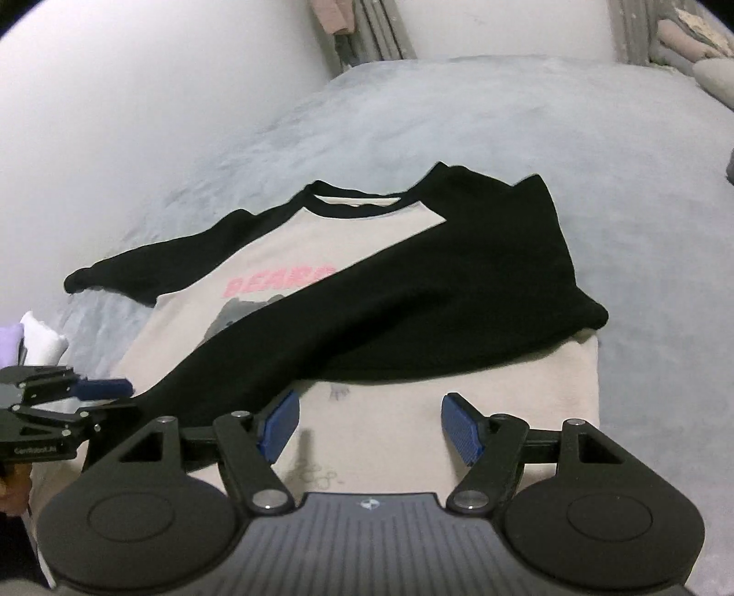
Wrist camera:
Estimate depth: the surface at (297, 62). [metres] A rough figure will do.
1.70

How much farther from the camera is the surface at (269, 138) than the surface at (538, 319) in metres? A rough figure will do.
0.53

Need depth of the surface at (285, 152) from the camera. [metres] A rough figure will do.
0.56

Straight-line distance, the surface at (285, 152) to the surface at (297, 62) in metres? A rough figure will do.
1.78

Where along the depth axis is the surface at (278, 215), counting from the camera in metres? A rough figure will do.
0.36

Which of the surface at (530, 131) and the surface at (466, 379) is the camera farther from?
surface at (530, 131)

